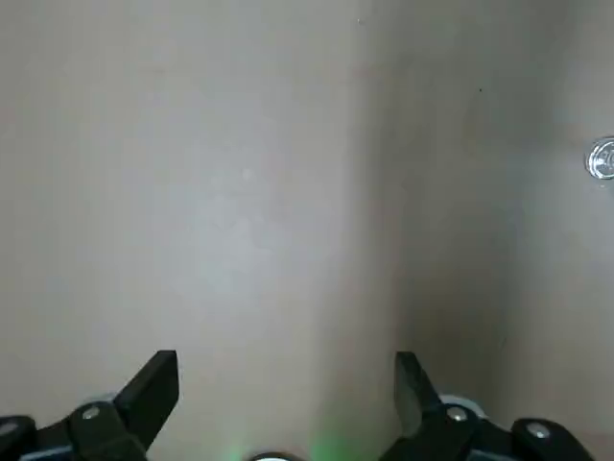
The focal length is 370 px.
1. Looking at this photo, is pixel (103, 311) or pixel (580, 18) farther from where the picture was taken?
Pixel (103, 311)
2. What's the distance between pixel (580, 18) and pixel (150, 356)?
81.4 cm
3. What's the distance from my viewpoint to pixel (138, 398)?
10.9 cm
4. Compare the depth of pixel (150, 356) and pixel (276, 177); which is closer to the camera?
Pixel (276, 177)
5. What's the camera's distance to pixel (120, 317)?
61.7 cm
6. Say the depth of pixel (481, 358).
62.4 cm
7. Q: distance between pixel (103, 311) and pixel (481, 358)?
63.8 cm
